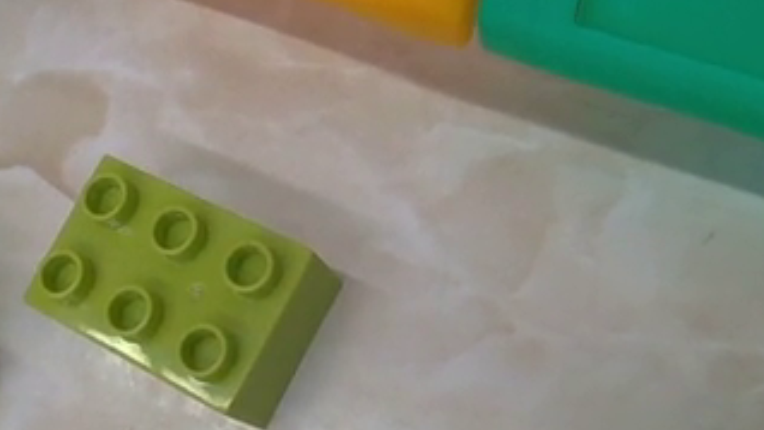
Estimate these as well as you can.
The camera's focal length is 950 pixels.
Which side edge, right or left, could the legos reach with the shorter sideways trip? left
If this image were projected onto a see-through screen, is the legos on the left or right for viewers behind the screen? right
